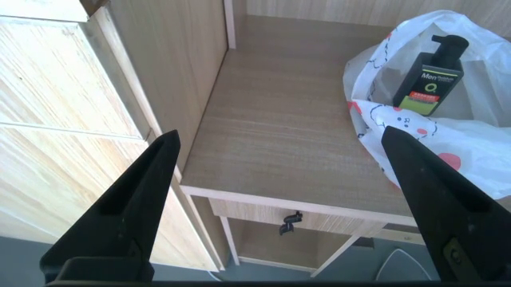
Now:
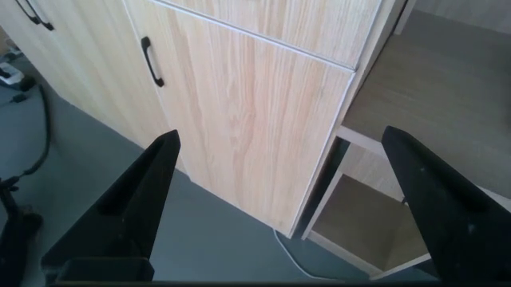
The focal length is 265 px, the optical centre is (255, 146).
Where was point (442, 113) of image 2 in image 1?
[287, 129]
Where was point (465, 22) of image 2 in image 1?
[297, 18]
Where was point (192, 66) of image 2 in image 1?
out of view
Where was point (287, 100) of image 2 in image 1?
[107, 176]
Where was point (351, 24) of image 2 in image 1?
[98, 98]
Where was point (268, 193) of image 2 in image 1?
[170, 247]
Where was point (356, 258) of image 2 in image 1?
[290, 266]
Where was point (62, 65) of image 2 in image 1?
out of view
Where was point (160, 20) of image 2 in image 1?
out of view
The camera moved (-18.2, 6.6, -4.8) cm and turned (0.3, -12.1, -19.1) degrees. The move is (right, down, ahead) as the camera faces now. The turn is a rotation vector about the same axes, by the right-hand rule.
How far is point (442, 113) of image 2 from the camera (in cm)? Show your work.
Same point in image 1: (287, 129)
Lens distortion: small
With the camera's turn undone = (287, 129) rotated by (-0.3, 12.1, 19.1) degrees = (349, 151)
Shift in x = 349 - 442 = -93 px
Pixels from centre = 349 - 255 = 94 px
Depth = (focal length * move right - pixels from centre * move ahead) / shift = (265 * (-18.2) - 94 * (-4.8)) / (-93) = (-4823 - (-451.2)) / (-93) = -4371.8 / (-93) = 47.0 cm
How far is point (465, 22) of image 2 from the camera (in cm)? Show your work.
Same point in image 1: (297, 18)
Lens distortion: small
With the camera's turn undone = (297, 18) rotated by (-0.3, 12.1, 19.1) degrees = (400, 42)
Shift in x = 400 - 465 = -65 px
Pixels from centre = 400 - 255 = 145 px
Depth = (focal length * move right - pixels from centre * move ahead) / shift = (265 * (-18.2) - 145 * (-4.8)) / (-65) = (-4823 - (-696)) / (-65) = -4127 / (-65) = 63.5 cm
